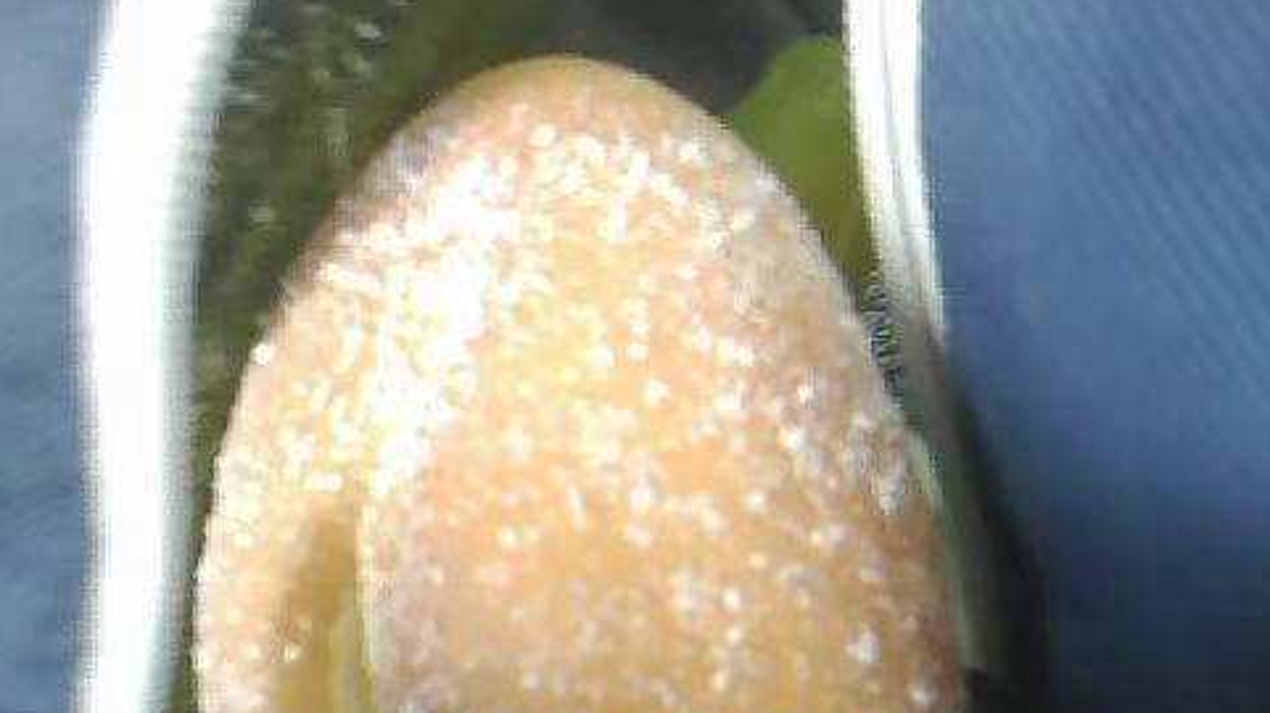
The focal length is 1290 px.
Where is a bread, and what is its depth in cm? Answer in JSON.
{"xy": [582, 674], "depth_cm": 8.1}
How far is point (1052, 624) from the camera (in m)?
0.107
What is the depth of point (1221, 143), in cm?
8.5
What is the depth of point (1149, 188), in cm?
8.8
